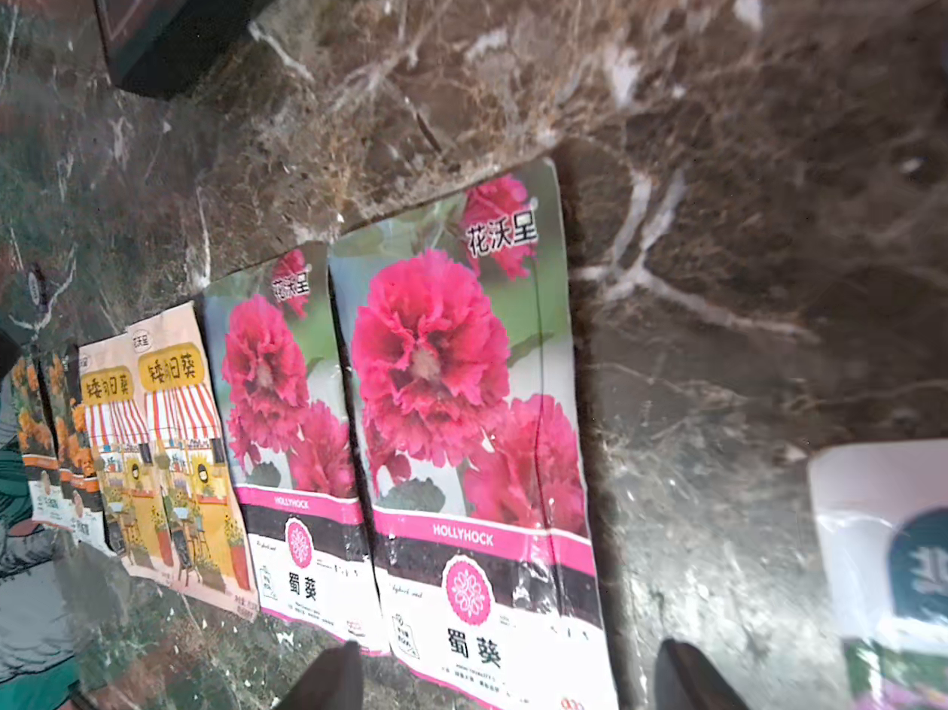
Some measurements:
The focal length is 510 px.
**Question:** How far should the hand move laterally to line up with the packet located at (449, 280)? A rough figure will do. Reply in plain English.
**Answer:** I'd say 2 cm to the left.

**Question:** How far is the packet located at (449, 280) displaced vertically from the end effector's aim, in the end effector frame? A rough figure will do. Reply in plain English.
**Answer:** Moving 4 cm up aligns it.

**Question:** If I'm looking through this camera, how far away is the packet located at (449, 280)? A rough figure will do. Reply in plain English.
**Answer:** The packet located at (449, 280) sits about 17 cm away.

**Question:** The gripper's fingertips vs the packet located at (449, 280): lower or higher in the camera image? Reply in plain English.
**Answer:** In the camera image, the gripper's fingertips appear lower than the packet located at (449, 280).

